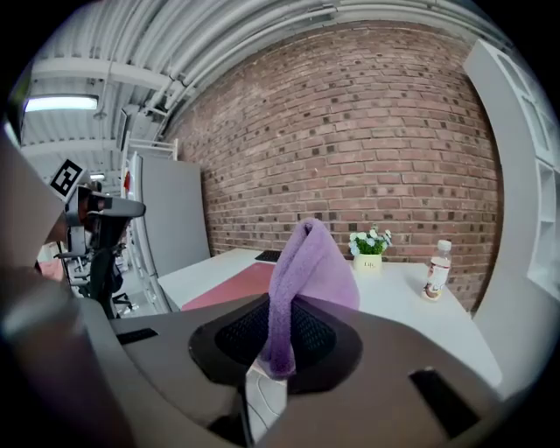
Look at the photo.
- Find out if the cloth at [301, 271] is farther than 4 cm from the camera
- yes
